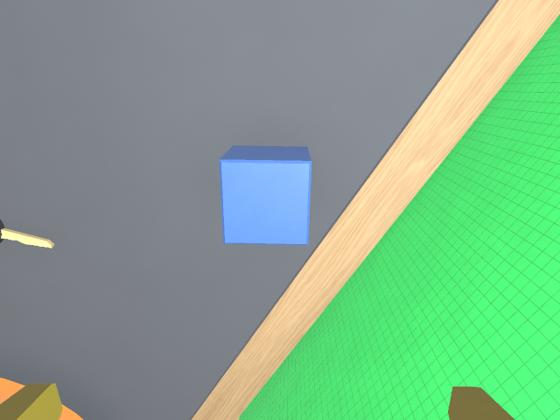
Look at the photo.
| lens-to-cube at (265, 195) distance (inches) | 6.2 |
| lens-to-key at (24, 237) distance (inches) | 8.3 |
| lens-to-point (411, 331) distance (inches) | 24.7 |
| lens-to-point (179, 248) distance (inches) | 8.4 |
| lens-to-point (139, 177) distance (inches) | 7.9 |
| lens-to-point (496, 164) distance (inches) | 26.1 |
